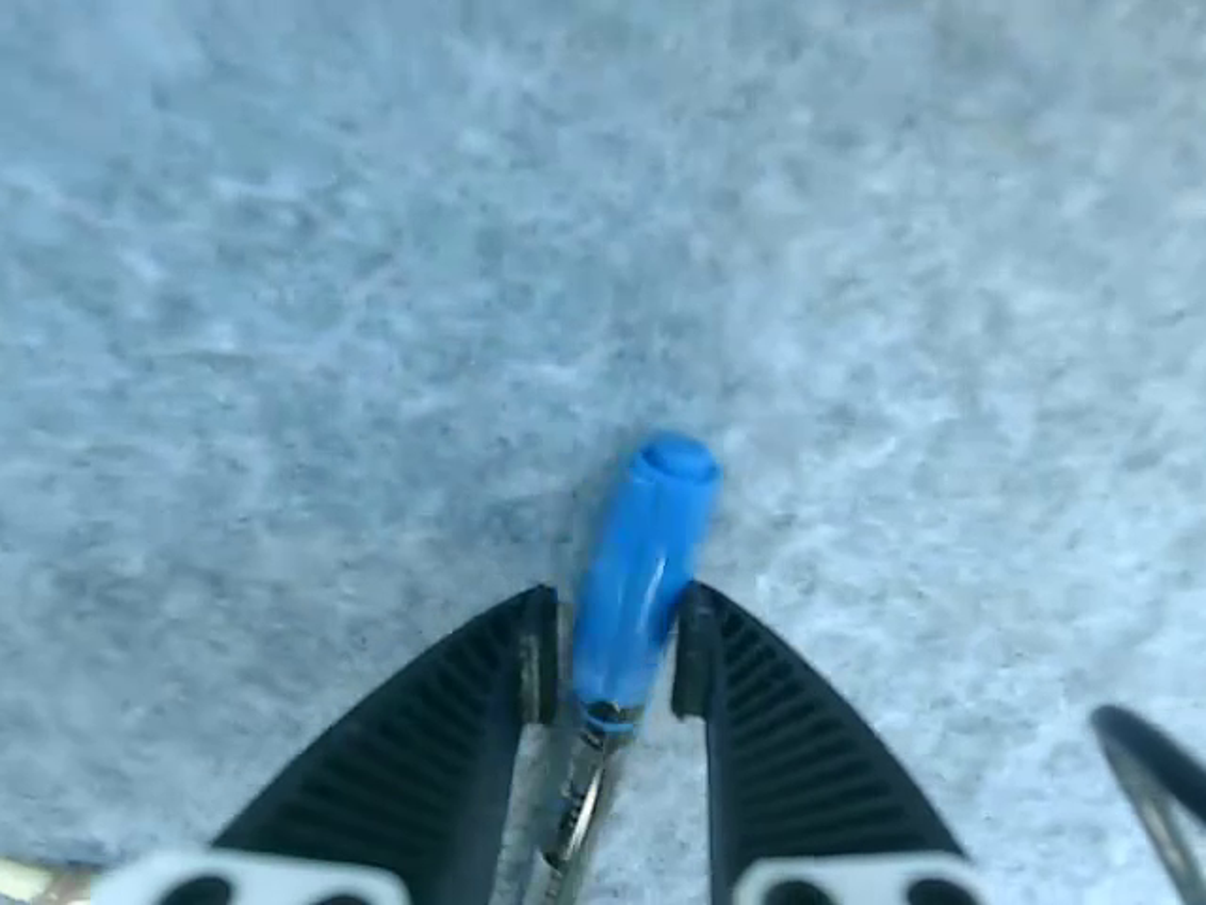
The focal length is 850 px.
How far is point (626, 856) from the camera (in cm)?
16.1
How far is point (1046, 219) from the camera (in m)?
0.105
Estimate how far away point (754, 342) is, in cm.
11.2
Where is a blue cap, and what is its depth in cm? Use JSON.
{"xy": [643, 566], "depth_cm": 11.4}
